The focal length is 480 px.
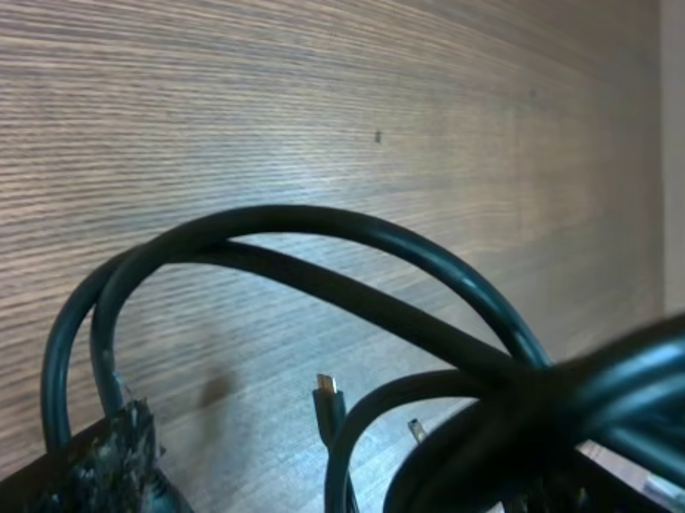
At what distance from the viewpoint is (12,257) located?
0.434 ft

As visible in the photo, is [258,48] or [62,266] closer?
[62,266]

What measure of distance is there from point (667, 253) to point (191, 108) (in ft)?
2.45

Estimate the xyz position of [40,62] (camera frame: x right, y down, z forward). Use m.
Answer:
(-0.088, -0.056, 0.137)

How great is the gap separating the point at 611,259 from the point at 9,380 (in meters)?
0.55

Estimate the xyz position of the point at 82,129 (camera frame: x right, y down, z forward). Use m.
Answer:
(-0.080, -0.039, 0.145)

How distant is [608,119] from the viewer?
19.93 inches

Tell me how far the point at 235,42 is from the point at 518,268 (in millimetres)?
263

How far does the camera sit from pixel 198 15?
17.3 cm

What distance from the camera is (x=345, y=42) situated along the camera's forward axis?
227 millimetres

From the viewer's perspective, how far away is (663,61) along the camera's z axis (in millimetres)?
661

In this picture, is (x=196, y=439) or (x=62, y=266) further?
(x=196, y=439)

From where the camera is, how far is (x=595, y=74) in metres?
0.48

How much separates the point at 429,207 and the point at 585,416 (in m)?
0.22

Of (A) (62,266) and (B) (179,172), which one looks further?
(B) (179,172)

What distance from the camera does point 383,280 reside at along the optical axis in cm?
24.9

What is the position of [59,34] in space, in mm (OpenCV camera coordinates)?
(-84, -66, 140)

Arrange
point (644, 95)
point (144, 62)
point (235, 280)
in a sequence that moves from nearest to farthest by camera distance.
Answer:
point (144, 62) → point (235, 280) → point (644, 95)

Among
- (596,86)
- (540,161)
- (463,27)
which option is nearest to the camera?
(463,27)

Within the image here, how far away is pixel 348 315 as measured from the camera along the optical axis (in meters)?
0.23

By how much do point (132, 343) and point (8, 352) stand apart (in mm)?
35

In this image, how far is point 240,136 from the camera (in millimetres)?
186

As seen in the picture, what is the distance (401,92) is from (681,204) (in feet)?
2.00
